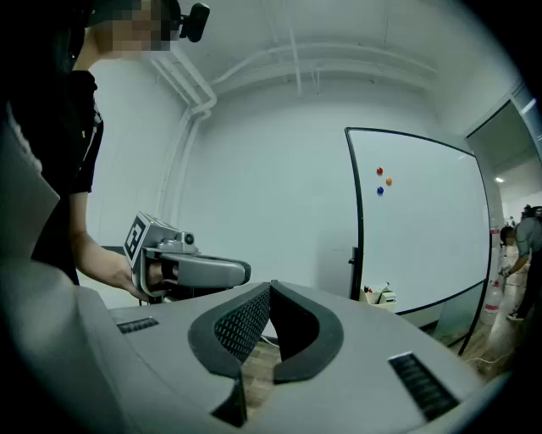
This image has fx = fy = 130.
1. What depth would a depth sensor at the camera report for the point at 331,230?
About 40.6 inches.
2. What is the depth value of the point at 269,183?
About 48.7 inches.
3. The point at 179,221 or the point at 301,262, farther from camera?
The point at 179,221.
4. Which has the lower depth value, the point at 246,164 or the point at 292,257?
The point at 292,257.
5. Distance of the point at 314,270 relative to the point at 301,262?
About 5.4 inches.
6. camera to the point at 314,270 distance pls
About 39.9 inches.
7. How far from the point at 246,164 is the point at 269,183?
About 14.7 inches.
